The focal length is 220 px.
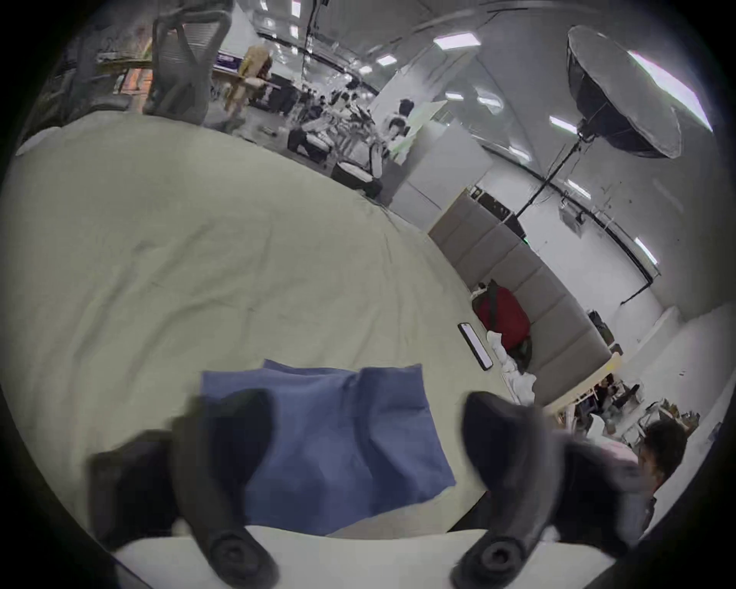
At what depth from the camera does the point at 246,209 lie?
36.4cm

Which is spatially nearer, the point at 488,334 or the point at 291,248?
the point at 291,248

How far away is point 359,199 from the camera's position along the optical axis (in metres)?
0.889

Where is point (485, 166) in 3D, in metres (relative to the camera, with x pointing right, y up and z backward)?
(1.811, 2.002, -2.720)

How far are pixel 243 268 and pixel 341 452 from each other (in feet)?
0.861

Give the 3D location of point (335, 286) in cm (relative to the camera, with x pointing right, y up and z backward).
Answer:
(-5.9, 1.5, -38.0)

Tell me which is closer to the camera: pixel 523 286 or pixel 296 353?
pixel 296 353

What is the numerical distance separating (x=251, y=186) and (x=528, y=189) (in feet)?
25.007

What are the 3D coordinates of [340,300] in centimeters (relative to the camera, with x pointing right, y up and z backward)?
(-4.8, -0.9, -36.2)

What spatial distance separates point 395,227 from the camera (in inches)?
35.74

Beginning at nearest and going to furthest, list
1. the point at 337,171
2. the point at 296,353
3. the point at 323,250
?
the point at 296,353, the point at 323,250, the point at 337,171

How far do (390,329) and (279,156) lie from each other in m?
0.815

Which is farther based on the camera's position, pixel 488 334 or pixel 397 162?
pixel 397 162

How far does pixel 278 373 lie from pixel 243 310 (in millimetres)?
91

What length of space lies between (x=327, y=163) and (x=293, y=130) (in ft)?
2.597

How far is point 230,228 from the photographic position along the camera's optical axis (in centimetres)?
30.4

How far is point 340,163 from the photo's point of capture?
100.05 inches

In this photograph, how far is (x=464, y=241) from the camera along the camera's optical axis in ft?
3.428

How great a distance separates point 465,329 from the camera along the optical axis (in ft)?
1.995

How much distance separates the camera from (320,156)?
295.2 cm

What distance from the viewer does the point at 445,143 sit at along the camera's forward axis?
8.073 ft

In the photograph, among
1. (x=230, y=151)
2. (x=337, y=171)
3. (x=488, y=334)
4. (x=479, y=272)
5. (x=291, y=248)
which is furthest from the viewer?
(x=337, y=171)

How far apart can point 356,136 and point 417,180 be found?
1307mm
